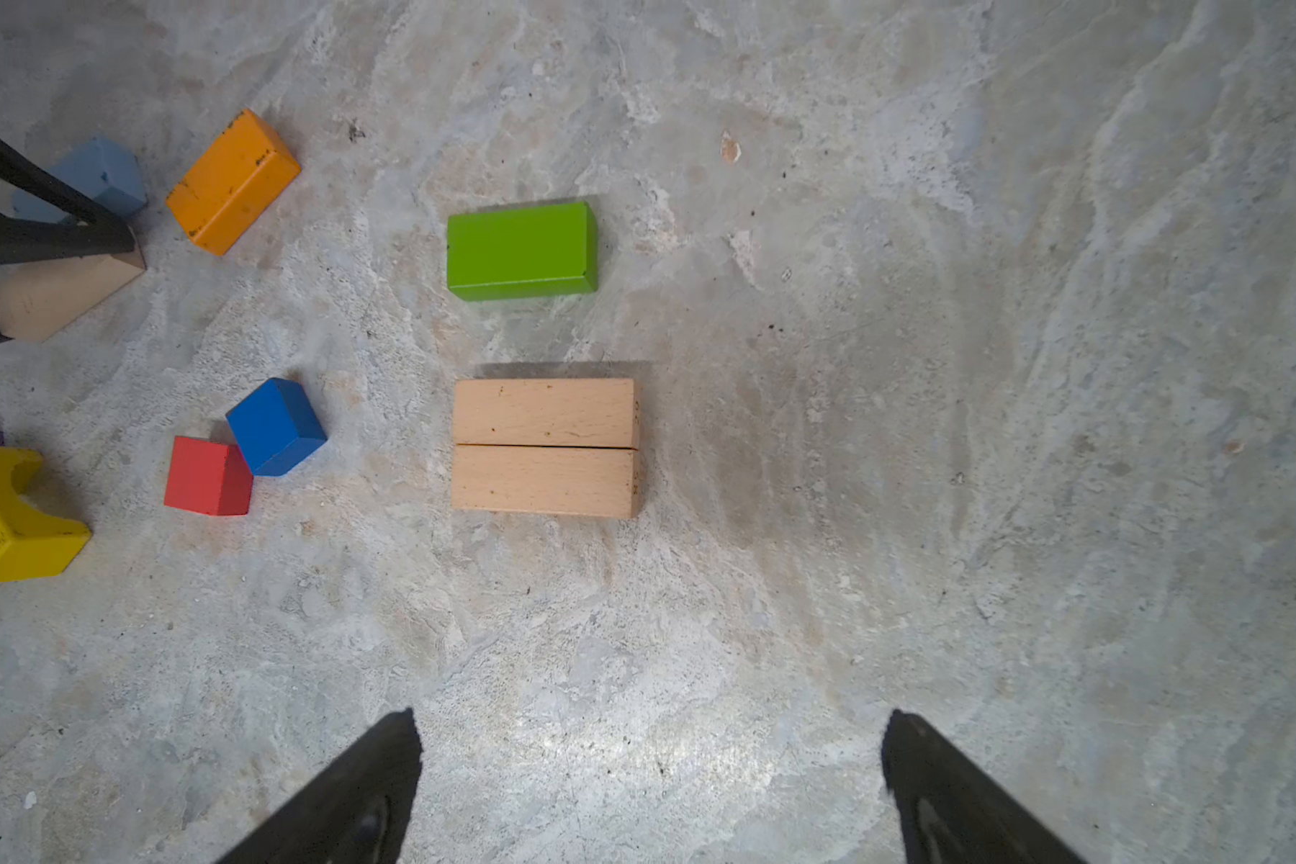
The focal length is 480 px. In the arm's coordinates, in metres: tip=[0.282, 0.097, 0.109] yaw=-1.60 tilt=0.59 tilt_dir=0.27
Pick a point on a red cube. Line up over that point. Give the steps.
Red cube: pixel (209, 472)
Going straight down, the gripper lands at: (691, 626)
Error right in the image ≈ -0.213 m
Error up in the image ≈ 0.060 m
Image right, in the arm's axes = (cos(yaw), sin(yaw)) = (cos(-1.60), sin(-1.60)) = (-0.029, -1.000)
Image up, in the arm's axes = (-sin(yaw), cos(yaw)) = (1.000, -0.029)
Move = error right × image right + error up × image up = -0.213 × (-0.029, -1.000) + 0.060 × (1.000, -0.029) = (0.066, 0.211) m
Target = tip + move = (0.282, 0.097) + (0.066, 0.211) = (0.348, 0.308) m
Length of the move = √(0.066² + 0.211²) = 0.221 m
Already lined up (within 0.02 m)? 0.221 ≥ 0.02, so no
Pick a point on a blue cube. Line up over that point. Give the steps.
Blue cube: pixel (276, 427)
Going straight down, the gripper lands at: (691, 626)
Error right in the image ≈ -0.177 m
Error up in the image ≈ 0.077 m
Image right, in the arm's axes = (cos(yaw), sin(yaw)) = (cos(-1.60), sin(-1.60)) = (-0.029, -1.000)
Image up, in the arm's axes = (-sin(yaw), cos(yaw)) = (1.000, -0.029)
Move = error right × image right + error up × image up = -0.177 × (-0.029, -1.000) + 0.077 × (1.000, -0.029) = (0.082, 0.175) m
Target = tip + move = (0.282, 0.097) + (0.082, 0.175) = (0.364, 0.272) m
Length of the move = √(0.082² + 0.175²) = 0.193 m
Already lined up (within 0.02 m)? 0.193 ≥ 0.02, so no
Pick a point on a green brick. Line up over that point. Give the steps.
Green brick: pixel (516, 253)
Going straight down, the gripper lands at: (691, 626)
Error right in the image ≈ -0.067 m
Error up in the image ≈ 0.139 m
Image right, in the arm's axes = (cos(yaw), sin(yaw)) = (cos(-1.60), sin(-1.60)) = (-0.029, -1.000)
Image up, in the arm's axes = (-sin(yaw), cos(yaw)) = (1.000, -0.029)
Move = error right × image right + error up × image up = -0.067 × (-0.029, -1.000) + 0.139 × (1.000, -0.029) = (0.141, 0.063) m
Target = tip + move = (0.282, 0.097) + (0.141, 0.063) = (0.423, 0.160) m
Length of the move = √(0.141² + 0.063²) = 0.154 m
Already lined up (within 0.02 m)? 0.154 ≥ 0.02, so no
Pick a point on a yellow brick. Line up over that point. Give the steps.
Yellow brick: pixel (248, 169)
Going straight down, the gripper lands at: (691, 626)
Error right in the image ≈ -0.198 m
Error up in the image ≈ 0.188 m
Image right, in the arm's axes = (cos(yaw), sin(yaw)) = (cos(-1.60), sin(-1.60)) = (-0.029, -1.000)
Image up, in the arm's axes = (-sin(yaw), cos(yaw)) = (1.000, -0.029)
Move = error right × image right + error up × image up = -0.198 × (-0.029, -1.000) + 0.188 × (1.000, -0.029) = (0.194, 0.193) m
Target = tip + move = (0.282, 0.097) + (0.194, 0.193) = (0.476, 0.290) m
Length of the move = √(0.194² + 0.193²) = 0.274 m
Already lined up (within 0.02 m)? 0.274 ≥ 0.02, so no
